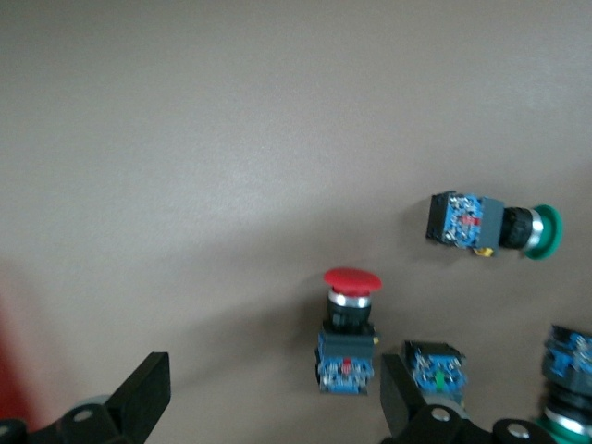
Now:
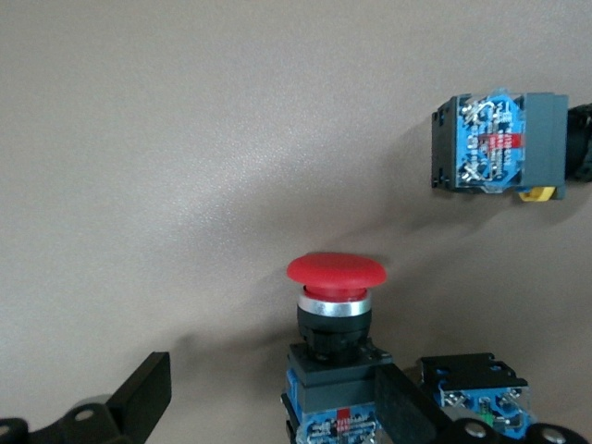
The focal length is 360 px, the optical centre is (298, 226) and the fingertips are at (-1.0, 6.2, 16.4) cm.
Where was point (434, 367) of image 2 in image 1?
[412, 345]
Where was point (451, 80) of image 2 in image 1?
[445, 177]
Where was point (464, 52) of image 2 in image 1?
[454, 163]
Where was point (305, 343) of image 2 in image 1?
[329, 320]
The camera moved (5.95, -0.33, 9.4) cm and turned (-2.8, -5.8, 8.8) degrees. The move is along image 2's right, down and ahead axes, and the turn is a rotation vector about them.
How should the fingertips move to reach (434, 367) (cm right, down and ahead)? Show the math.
In image 1: (412, 345)
Lens distortion: small
Corrected for the turn = (412, 345) rotated by (2.8, 5.8, -8.8) degrees = (468, 308)
Shift in y = 308 - 367 = -59 px
Pixels from centre = 308 - 226 = 82 px
Depth = (focal length * move down - pixels from centre * move ahead) / shift = (360 * (-0.33) - 82 * 9.4) / (-59) = (-118.8 - 770.8) / (-59) = -889.6 / (-59) = 15.1 cm
Right of the camera = (x - centre x) * depth / focal length = (434 - 298) * 15.1 / 360 = 5.7 cm
Down from the camera = (y - centre y) * depth / focal length = (367 - 226) * 15.1 / 360 = 5.9 cm
From the fingertips = (right, down, depth) - fingertips = (5.7, 5.9, 15.1) - (-1.0, 6.2, 16.4) = (6.7, -0.3, -1.3) cm
Between the fingers? no
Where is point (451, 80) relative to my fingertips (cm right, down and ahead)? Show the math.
In image 1: (445, 177)
Lens distortion: small
Corrected for the turn = (445, 177) rotated by (2.8, 5.8, -8.8) degrees = (480, 130)
Shift in y = 130 - 80 = 50 px
Pixels from centre = 130 - 226 = -96 px
Depth = (focal length * move down - pixels from centre * move ahead) / shift = (360 * (-0.33) - (-96) * 9.4) / 50 = (-118.8 - (-902.4)) / 50 = 783.6 / 50 = 15.7 cm
Right of the camera = (x - centre x) * depth / focal length = (451 - 298) * 15.7 / 360 = 6.7 cm
Down from the camera = (y - centre y) * depth / focal length = (80 - 226) * 15.7 / 360 = -6.4 cm
From the fingertips = (right, down, depth) - fingertips = (6.7, -6.4, 15.7) - (-1.0, 6.2, 16.4) = (7.7, -12.6, -0.7) cm
Between the fingers? no
